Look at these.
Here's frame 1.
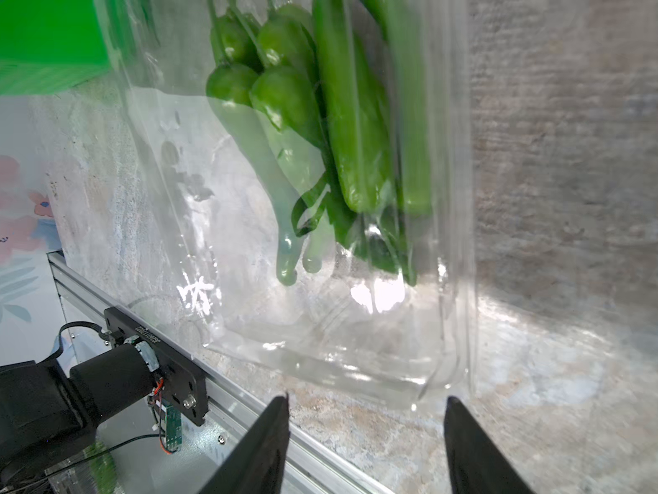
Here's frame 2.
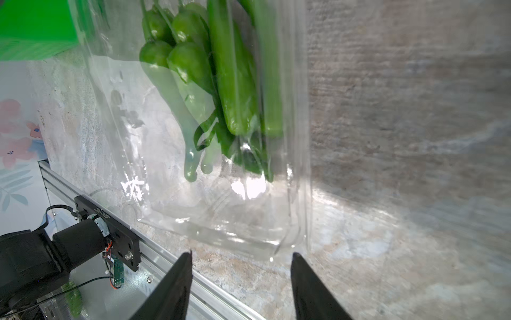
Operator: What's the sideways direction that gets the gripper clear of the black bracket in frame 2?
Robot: Right.
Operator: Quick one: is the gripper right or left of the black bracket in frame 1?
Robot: Right.
